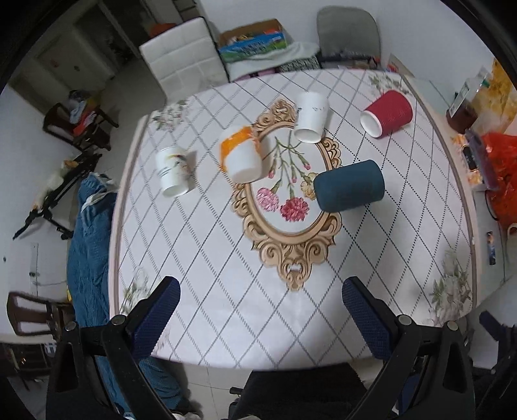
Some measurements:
If the robot visits the white cup seen at (311, 104) first and then the red cup seen at (390, 112), which way does it travel between them, right or left? right
Does a push to the right in the image carry the red cup seen at (390, 112) away from or toward the floral medallion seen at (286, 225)? away from
